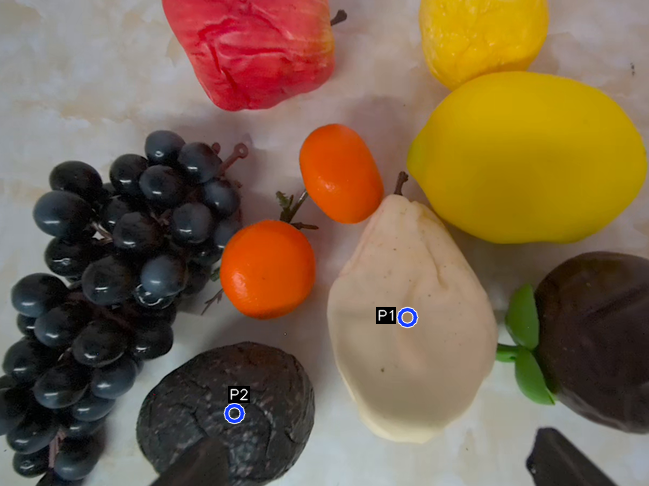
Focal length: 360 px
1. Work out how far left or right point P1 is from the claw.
Right: 0.009 m.
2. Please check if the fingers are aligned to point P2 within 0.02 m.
No.
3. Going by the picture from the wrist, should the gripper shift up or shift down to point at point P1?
Up.
